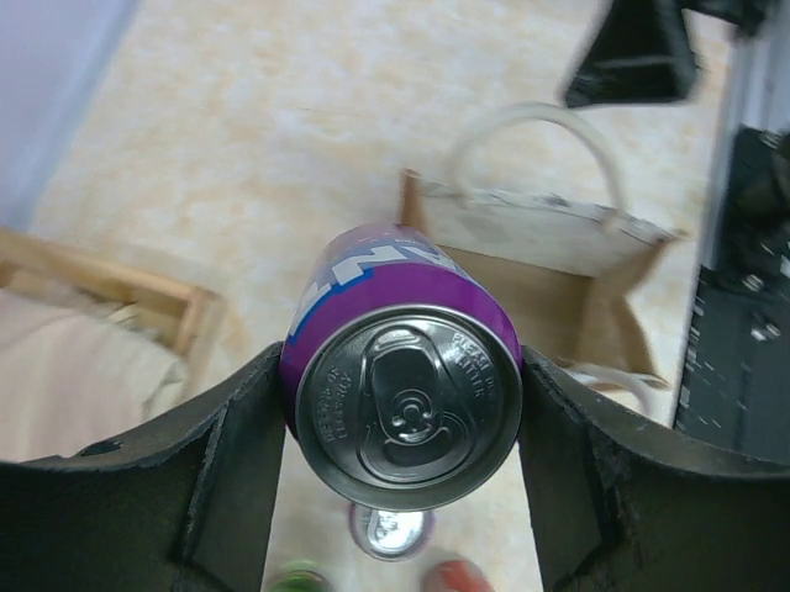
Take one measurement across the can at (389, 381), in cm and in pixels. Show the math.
Actual size ≈ 6.0 cm
Opposite edges: (312, 467), (478, 284)
Size in pixels = √((478 - 312)² + (467 - 284)²) = 247 px
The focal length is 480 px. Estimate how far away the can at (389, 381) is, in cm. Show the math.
Distance = focal length · actual size / size in pixels = 480 · 6.0 / 247 = 11.7 cm
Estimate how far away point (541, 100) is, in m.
0.559
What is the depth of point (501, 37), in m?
0.576
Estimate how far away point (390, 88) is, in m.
0.557
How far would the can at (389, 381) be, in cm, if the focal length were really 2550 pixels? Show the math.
Distance = focal length · actual size / size in pixels = 2550 · 6.0 / 247 = 61.9 cm
